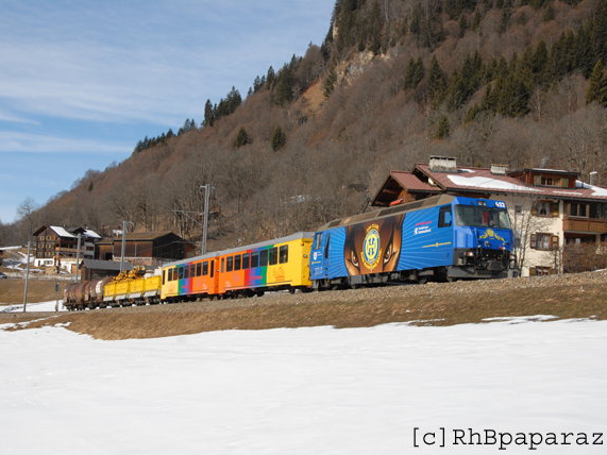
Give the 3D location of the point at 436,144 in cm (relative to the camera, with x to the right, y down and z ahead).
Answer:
(1707, -1072, 7230)

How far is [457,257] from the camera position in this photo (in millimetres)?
19495

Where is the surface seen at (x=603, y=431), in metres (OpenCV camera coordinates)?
(2.58, 1.75, 4.85)

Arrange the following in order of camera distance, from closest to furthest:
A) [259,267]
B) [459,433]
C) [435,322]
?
[459,433]
[435,322]
[259,267]

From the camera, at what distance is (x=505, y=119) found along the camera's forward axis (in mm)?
76910

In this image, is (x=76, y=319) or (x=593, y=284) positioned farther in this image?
(x=76, y=319)

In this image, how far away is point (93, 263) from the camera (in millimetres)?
74152

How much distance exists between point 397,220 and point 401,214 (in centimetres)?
34

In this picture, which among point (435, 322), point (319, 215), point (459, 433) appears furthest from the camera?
point (319, 215)

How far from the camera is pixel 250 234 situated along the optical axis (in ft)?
228

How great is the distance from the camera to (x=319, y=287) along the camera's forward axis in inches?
1076

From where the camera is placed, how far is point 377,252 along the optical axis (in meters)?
23.4

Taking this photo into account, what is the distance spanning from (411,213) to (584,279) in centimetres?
696

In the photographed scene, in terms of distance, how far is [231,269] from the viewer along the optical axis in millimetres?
33285

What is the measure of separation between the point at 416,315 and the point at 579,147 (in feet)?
189

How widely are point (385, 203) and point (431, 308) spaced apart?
111 ft

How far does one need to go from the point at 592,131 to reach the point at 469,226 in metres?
52.9

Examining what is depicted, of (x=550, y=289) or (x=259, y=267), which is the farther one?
(x=259, y=267)

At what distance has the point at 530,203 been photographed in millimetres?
41171

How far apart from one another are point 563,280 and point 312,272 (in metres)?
12.9

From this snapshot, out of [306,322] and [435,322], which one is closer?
[435,322]

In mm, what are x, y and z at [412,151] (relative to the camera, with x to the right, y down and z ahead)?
(13639, -9466, 70112)

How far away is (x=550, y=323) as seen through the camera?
1150 cm
